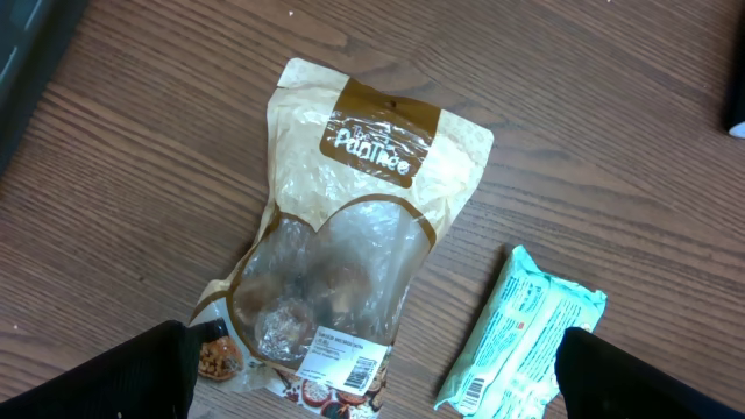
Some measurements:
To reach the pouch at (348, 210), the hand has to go left.
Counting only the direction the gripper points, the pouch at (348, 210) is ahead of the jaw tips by 0.152 metres.
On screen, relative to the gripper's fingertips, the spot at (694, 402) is lower.
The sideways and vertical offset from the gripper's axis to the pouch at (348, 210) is 0.016 metres to the left and 0.037 metres down.
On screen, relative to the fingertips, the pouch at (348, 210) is higher.
